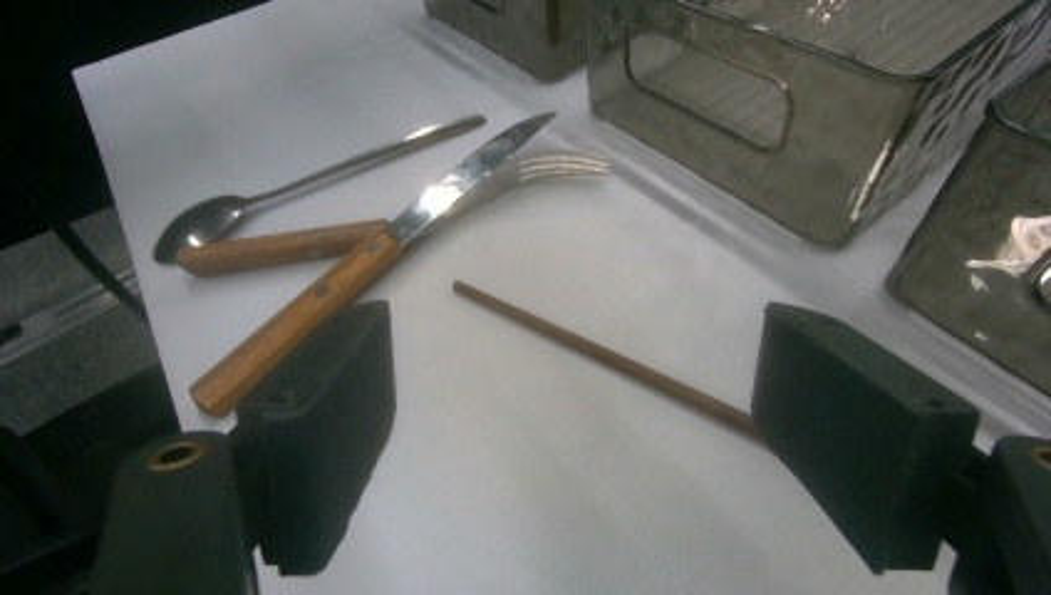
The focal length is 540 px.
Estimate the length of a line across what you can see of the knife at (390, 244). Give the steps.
True size ≈ 19.7 cm
Opposite edges: (202, 405), (541, 115)
Size in the image = √((541 - 202)² + (405 - 115)²) = 446 px
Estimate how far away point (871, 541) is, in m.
0.071
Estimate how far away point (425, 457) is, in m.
0.185
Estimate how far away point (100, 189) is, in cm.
116.4
